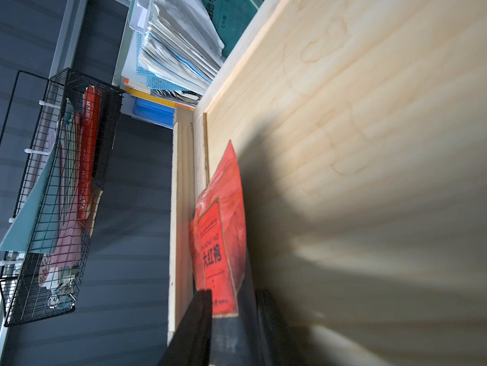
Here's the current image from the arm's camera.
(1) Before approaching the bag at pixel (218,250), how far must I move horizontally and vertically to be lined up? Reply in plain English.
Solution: The offset is 0.8 centimetres to the left and 0.8 centimetres up.
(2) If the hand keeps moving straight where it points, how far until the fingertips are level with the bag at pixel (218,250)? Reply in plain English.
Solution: About 1.9 centimetres along the axis.
